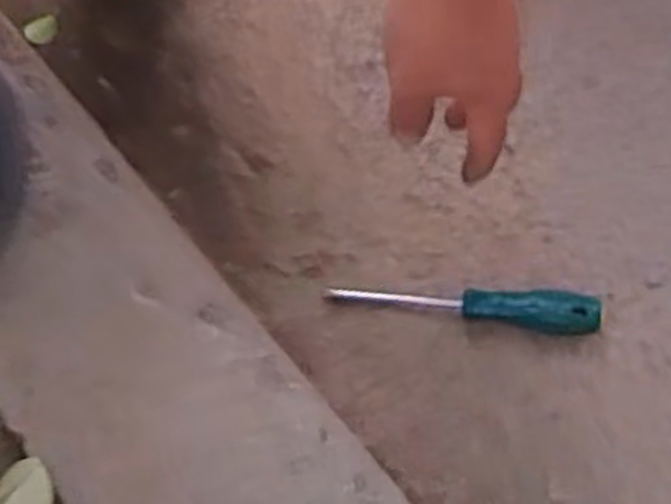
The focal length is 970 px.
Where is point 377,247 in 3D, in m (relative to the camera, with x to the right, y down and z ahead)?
(0.032, -0.004, 0.705)

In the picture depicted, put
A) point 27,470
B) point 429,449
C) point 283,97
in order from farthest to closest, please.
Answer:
point 283,97
point 429,449
point 27,470

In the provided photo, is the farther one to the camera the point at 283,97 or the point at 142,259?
the point at 283,97

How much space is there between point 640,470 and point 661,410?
44 mm

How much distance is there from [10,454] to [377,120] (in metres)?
0.341

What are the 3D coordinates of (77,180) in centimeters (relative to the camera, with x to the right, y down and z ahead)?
(-14.9, -4.3, 57.4)

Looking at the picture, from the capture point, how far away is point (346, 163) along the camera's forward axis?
2.358 ft

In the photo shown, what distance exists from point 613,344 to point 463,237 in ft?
0.430

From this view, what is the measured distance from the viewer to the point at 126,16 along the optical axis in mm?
750

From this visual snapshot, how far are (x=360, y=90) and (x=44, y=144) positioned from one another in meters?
0.249

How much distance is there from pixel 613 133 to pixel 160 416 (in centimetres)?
39.3

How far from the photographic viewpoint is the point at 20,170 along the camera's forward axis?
0.571 meters

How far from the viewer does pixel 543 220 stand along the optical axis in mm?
703

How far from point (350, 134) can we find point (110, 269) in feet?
0.777

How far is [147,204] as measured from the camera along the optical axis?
58.5cm

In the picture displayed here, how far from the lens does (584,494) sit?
0.657 metres

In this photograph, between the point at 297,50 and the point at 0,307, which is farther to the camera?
the point at 297,50

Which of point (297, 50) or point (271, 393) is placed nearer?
point (271, 393)

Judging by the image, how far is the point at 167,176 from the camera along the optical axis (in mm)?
716

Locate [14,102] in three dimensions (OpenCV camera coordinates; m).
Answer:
(-0.189, -0.090, 0.584)

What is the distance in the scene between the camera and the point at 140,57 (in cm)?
74.3

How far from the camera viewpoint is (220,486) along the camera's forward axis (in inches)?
20.71

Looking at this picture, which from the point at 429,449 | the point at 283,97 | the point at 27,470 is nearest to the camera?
the point at 27,470
